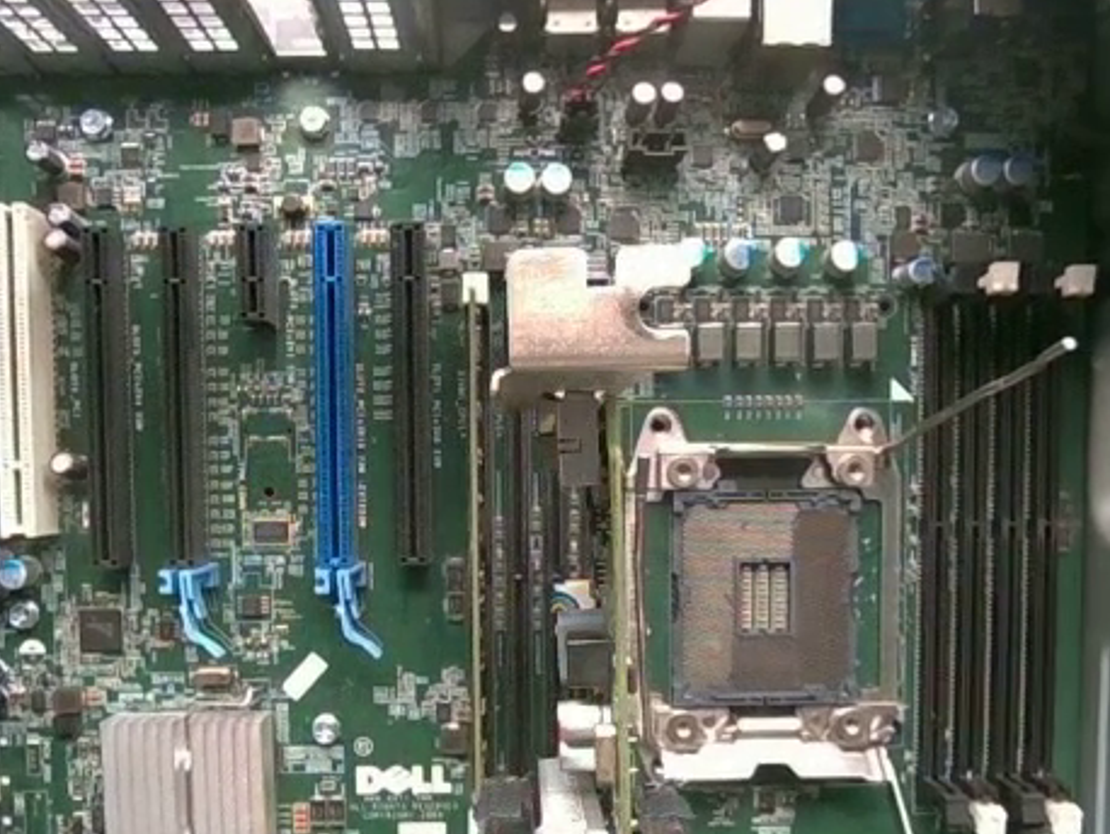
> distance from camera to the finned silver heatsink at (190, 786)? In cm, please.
Around 25.8 centimeters.
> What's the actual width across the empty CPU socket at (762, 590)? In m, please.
Around 0.049 meters.
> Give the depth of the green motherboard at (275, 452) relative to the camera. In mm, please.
Around 260 millimeters.
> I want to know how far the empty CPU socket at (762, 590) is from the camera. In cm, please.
Around 26.2 centimeters.
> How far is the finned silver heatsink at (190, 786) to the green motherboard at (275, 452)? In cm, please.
Around 9.4 centimeters.
